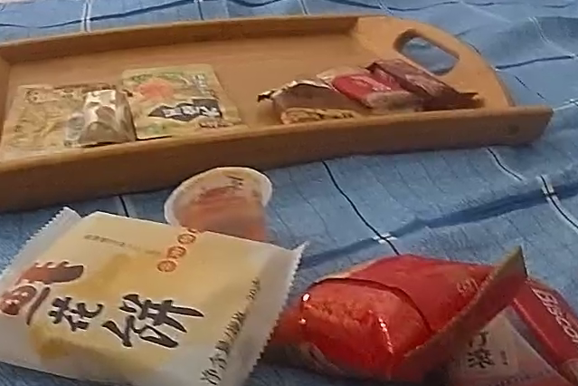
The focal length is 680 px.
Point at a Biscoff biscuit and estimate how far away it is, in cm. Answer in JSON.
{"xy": [557, 323], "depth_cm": 23.7}
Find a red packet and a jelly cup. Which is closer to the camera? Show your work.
Red packet: pixel (377, 316), depth ≈ 19.6 cm
Jelly cup: pixel (222, 202), depth ≈ 28.3 cm
Comparison: 19.6 < 28.3
Closer to the camera: red packet
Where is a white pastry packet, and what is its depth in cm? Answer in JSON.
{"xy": [134, 316], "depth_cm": 21.6}
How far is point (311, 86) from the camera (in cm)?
41.4
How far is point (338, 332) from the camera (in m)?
0.21
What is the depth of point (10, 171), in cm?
30.7
